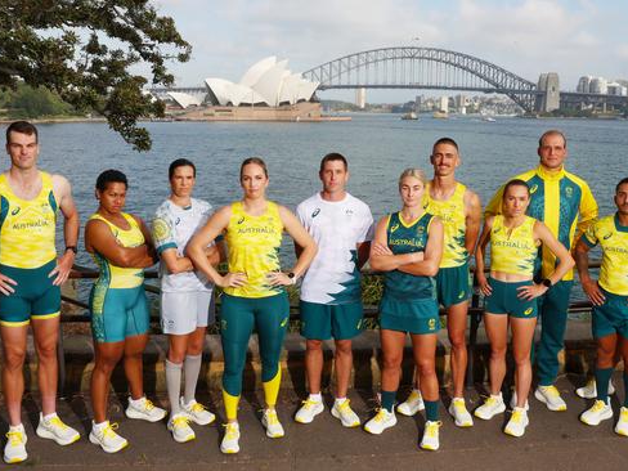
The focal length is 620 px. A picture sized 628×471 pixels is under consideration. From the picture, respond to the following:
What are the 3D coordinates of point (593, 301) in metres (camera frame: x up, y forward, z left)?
(-0.44, 4.02, -1.84)

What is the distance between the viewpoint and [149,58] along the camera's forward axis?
388 inches

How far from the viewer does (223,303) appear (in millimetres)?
3767

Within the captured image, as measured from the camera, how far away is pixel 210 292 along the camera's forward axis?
3.90m

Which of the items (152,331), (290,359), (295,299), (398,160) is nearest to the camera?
(290,359)

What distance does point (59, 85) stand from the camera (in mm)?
8343

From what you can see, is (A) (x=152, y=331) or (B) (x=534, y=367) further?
(A) (x=152, y=331)

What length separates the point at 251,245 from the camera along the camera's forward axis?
3684 mm

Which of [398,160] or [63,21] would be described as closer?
[63,21]

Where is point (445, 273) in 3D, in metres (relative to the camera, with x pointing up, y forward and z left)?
(-0.25, 4.01, -0.86)

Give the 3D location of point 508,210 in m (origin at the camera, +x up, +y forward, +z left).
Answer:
(0.16, 3.94, -1.25)

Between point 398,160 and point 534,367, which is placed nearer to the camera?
point 534,367

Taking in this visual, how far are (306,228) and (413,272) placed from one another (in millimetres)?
743

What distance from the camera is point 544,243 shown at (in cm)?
413

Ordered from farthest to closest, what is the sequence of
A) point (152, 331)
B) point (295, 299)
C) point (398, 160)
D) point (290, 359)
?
point (398, 160), point (295, 299), point (152, 331), point (290, 359)

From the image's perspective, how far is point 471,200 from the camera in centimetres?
408

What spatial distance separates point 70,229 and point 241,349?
1311 mm

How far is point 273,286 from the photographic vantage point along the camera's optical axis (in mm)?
3719

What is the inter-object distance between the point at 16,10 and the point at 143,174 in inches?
1327

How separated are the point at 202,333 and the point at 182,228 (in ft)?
2.24

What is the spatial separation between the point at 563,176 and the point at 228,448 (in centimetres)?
288

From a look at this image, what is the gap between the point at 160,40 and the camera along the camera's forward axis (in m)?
9.49

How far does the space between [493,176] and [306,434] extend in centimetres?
4002
